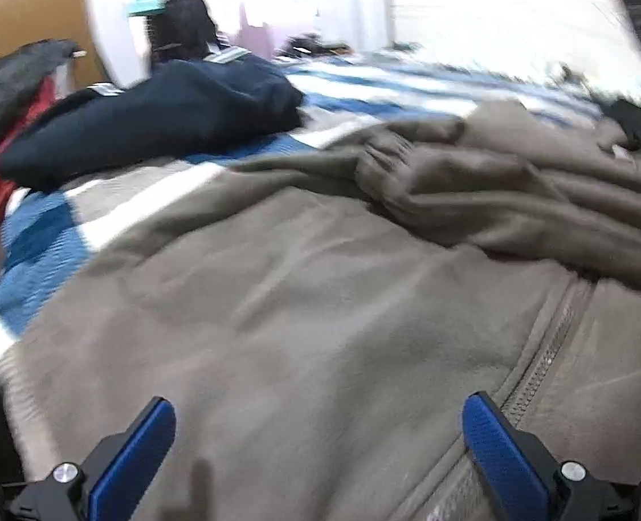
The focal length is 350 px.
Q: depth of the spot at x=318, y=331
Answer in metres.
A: 0.151 m
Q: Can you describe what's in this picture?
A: A grey-brown zip-up garment is spread out in front of two blue-padded gripper fingers, with a dark navy garment and other clothes lying behind it on a blue, white and grey patterned cover.
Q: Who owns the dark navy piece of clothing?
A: The photo doesn't show who owns it, so I can't tell.
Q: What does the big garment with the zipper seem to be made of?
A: Soft fleece-like fabric
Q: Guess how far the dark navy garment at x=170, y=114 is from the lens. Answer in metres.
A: 0.503 m
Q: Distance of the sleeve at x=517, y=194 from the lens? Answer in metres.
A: 0.215 m
